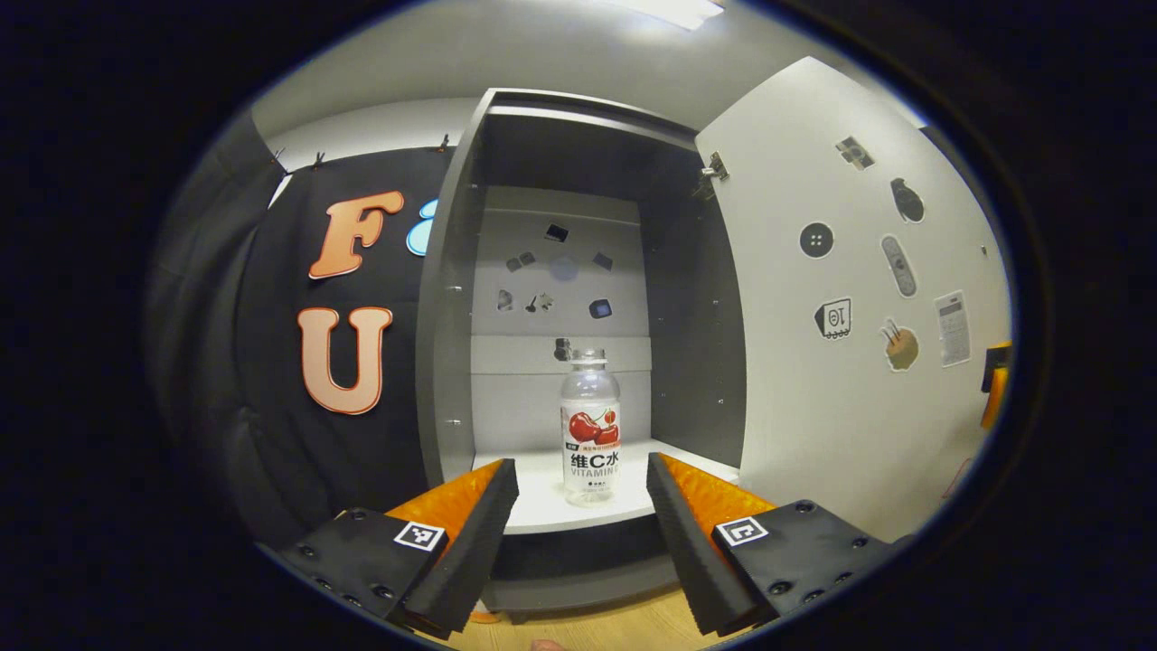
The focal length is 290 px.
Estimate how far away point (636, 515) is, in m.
0.238
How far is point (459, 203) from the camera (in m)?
0.271
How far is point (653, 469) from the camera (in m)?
0.133
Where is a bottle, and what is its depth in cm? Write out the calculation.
Position in the image: (588, 405)
Edges: (561, 425), (621, 425)
Apparent size = 621 - 561 = 60 px
Physical size ≈ 6.1 cm
Depth = focal length · physical size / apparent size = 290 · 6.1 / 60 = 29.5 cm
